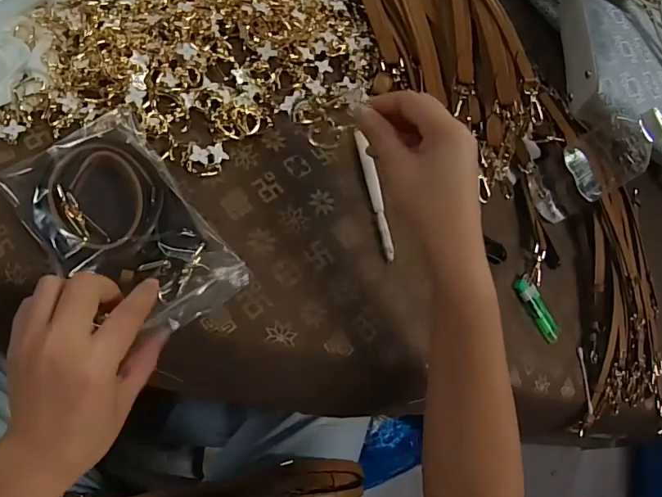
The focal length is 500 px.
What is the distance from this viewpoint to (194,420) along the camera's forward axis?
672mm

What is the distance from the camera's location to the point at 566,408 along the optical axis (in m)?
0.470

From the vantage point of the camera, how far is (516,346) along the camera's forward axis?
0.456 m

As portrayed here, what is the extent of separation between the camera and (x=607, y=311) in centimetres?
51.1

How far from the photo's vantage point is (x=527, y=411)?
448 mm

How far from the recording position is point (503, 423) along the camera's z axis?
0.310 metres

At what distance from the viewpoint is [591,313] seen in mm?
515

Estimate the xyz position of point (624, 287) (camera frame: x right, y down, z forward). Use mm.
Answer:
(356, 39, 521)

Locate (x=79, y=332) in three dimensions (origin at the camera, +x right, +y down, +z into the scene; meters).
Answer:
(-0.130, 0.044, 0.236)

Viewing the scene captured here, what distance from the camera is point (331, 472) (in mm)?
505

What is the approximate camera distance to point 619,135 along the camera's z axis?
0.424 meters

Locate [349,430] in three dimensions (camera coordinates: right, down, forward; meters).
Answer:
(0.028, 0.205, 0.552)
